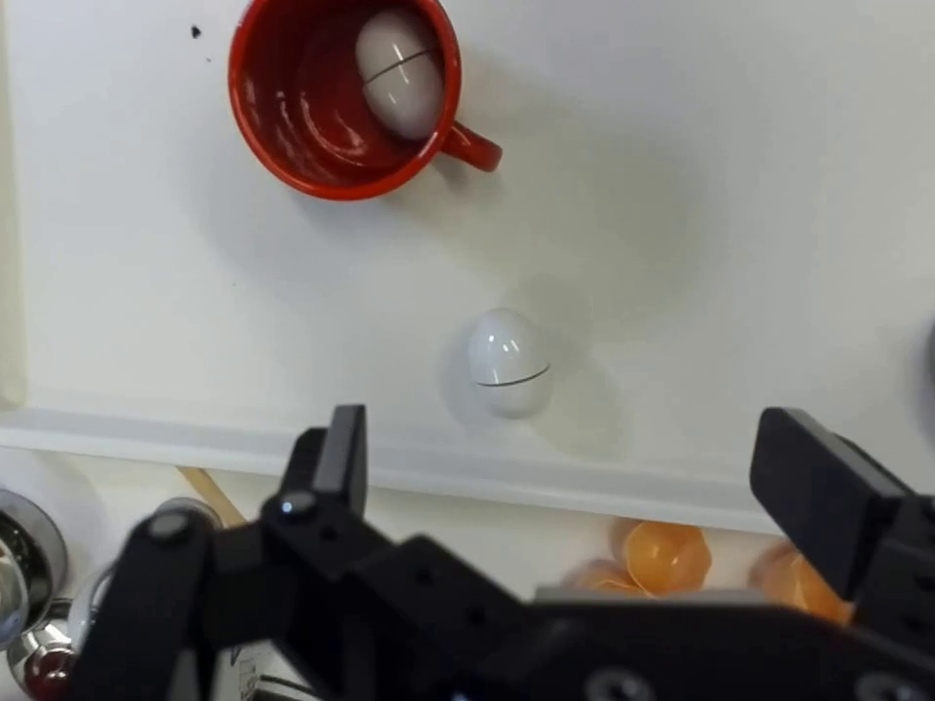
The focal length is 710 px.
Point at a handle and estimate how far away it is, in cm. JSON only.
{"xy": [467, 144], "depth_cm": 29.9}
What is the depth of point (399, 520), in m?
0.411
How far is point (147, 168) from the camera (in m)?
0.372
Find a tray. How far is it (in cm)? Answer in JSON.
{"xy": [769, 176], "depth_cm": 33.6}
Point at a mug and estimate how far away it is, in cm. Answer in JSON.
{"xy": [319, 139], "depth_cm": 33.5}
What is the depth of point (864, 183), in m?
0.332
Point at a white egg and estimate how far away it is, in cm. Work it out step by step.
Position in the image: (510, 366)
Edge pixels: (490, 310), (525, 416)
Span in pixels = √((525 − 490)² + (416 − 310)²) = 112 px
True span ≈ 5.4 cm
Distance from the camera = focal length × true span / span in pixels = 710 × 5.4 / 112 = 34.2 cm
